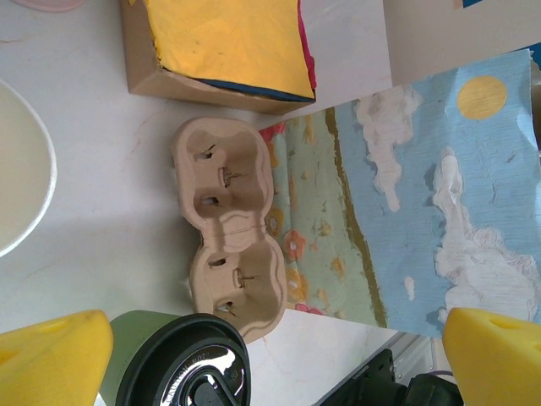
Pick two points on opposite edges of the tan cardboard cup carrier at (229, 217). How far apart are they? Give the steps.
Physical span: about 20.7 cm
Opposite edges: (216, 118), (246, 341)
Span in the image = sqrt((246 - 216)^2 + (341 - 118)^2) = 225 px
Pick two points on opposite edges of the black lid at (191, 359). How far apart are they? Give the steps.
Physical span: about 7.3 cm
Opposite edges: (132, 359), (248, 359)
Span in the image = 248 - 132 = 116 px
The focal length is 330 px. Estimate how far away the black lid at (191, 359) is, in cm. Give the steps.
Depth = focal length * physical span / span in the image = 330 * 7.3 / 116 = 20.8 cm
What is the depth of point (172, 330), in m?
0.20
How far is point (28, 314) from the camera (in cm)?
23.5
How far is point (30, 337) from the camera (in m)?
0.07
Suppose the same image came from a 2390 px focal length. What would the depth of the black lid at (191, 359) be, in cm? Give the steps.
Depth = focal length * physical span / span in the image = 2390 * 7.3 / 116 = 150.4 cm
